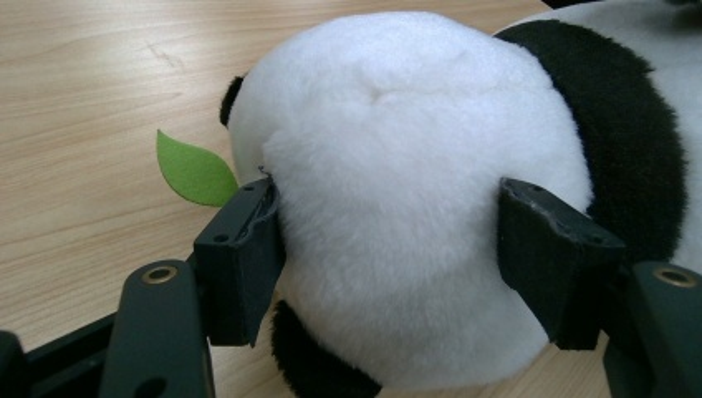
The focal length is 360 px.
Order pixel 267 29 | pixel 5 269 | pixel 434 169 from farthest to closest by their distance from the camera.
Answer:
pixel 267 29, pixel 5 269, pixel 434 169

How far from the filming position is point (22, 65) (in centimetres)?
19.6

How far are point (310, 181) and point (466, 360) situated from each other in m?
0.058

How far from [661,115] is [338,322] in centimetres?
11.9

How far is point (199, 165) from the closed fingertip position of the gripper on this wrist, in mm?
119

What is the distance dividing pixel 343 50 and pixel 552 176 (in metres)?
0.064

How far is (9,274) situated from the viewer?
0.137 meters

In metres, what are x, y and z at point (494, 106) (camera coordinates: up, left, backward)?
(0.024, -0.037, -0.092)

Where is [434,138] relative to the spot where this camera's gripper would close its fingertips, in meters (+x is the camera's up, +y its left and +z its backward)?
(0.016, -0.010, 0.027)

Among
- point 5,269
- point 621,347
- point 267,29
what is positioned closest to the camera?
point 621,347

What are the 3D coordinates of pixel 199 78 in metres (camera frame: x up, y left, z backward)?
(0.076, 0.096, -0.225)

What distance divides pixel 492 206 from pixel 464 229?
1.0cm

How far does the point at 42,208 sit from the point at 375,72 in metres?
0.158

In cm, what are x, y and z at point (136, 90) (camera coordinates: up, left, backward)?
(6.3, 12.4, -20.7)

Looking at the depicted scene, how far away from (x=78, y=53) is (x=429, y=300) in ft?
0.810

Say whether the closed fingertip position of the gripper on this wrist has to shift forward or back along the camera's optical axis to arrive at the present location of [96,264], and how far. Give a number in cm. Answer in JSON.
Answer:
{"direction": "forward", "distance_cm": 3.5}

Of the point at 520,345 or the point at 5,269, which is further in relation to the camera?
the point at 5,269

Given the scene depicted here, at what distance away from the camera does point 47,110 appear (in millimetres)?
183

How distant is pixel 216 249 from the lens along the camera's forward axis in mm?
67

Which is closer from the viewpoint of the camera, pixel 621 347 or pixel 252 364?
pixel 621 347

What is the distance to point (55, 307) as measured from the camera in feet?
0.441

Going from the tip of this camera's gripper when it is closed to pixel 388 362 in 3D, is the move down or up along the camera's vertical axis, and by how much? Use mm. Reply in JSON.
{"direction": "down", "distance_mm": 37}

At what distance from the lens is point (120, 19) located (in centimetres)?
23.9

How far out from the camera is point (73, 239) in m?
0.150

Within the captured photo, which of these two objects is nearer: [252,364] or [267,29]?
[252,364]

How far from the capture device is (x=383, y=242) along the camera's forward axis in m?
0.079

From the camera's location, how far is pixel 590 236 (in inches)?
2.45
